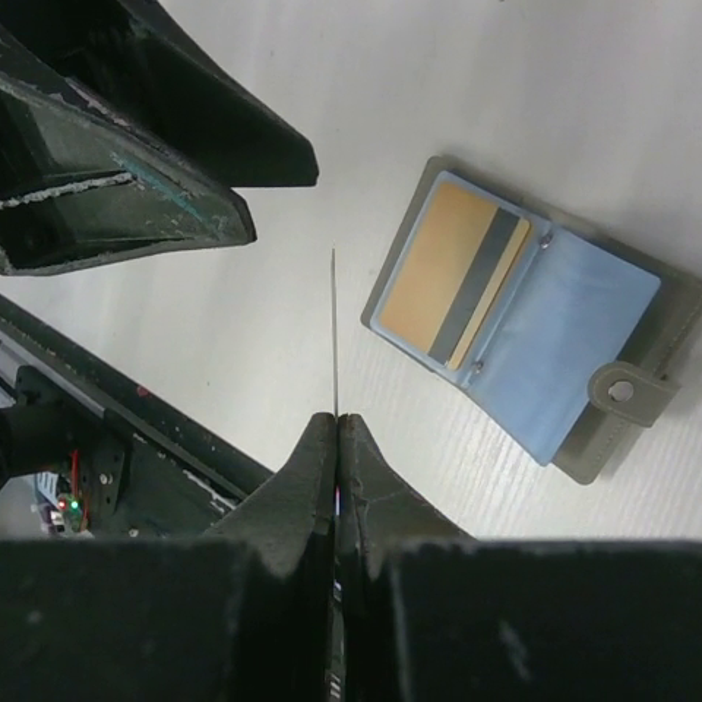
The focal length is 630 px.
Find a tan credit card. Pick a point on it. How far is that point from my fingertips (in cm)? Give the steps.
Where the fingertips would meet: at (336, 424), depth ≈ 15.0 cm
Tan credit card: at (468, 237), depth ≈ 32.3 cm
Forward = object depth - fingertip depth = 32.3 - 15.0 = 17.3 cm
Right of the fingertips ≈ 6.6 cm
Down from the fingertips ≈ -7.6 cm
Distance = √(forward² + right² + down²) = √(17.3² + 6.6² + (-7.6)²) = 20.0 cm
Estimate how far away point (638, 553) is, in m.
0.03
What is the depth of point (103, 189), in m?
0.18
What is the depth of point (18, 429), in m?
0.53
